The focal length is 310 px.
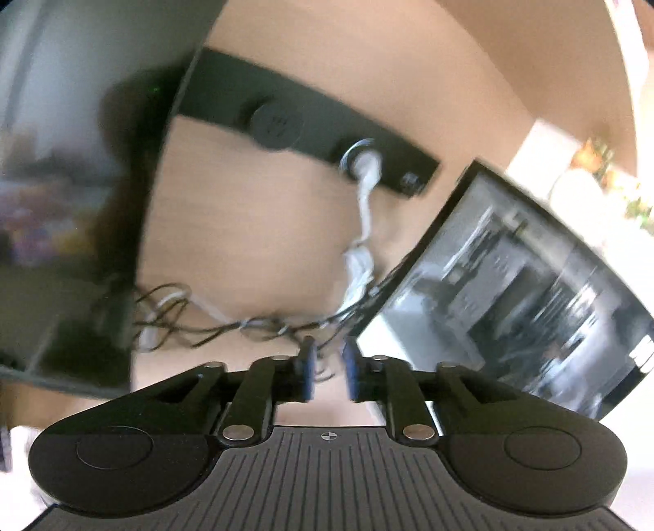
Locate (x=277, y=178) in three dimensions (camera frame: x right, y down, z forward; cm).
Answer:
(-6.2, -11.0, 35.7)

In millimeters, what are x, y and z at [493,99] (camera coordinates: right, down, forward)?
(254, -263, 371)

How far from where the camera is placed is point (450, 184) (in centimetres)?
45.4

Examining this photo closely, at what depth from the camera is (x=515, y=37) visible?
244mm

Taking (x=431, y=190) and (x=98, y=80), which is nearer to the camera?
(x=98, y=80)

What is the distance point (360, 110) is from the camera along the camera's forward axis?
0.321 metres

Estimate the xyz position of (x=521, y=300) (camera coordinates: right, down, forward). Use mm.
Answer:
(227, 36, 310)

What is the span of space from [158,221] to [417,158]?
347 millimetres

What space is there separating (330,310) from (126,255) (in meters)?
0.425

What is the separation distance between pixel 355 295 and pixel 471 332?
22.5 centimetres

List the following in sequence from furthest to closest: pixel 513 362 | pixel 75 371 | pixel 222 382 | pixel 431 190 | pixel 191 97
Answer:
pixel 431 190 → pixel 513 362 → pixel 191 97 → pixel 75 371 → pixel 222 382

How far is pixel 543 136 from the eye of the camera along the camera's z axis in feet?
1.358

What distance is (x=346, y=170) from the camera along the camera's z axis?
0.349 m

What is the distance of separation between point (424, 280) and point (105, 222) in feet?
1.286

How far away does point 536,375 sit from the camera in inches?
11.41

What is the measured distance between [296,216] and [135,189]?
0.894ft

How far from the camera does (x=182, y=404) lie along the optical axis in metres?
0.066

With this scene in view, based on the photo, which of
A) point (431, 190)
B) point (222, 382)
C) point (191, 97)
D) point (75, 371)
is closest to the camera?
point (222, 382)

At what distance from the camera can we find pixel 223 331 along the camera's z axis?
1.444 ft

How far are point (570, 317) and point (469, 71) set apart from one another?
13.56 inches

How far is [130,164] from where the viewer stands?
0.434ft
